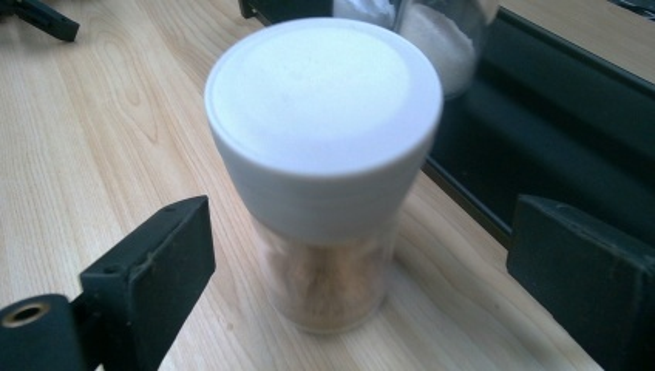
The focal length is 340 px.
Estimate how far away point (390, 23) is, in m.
0.282
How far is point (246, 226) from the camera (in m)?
0.208
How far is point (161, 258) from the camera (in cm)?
6.7
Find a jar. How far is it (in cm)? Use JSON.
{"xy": [444, 25], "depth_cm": 20.6}
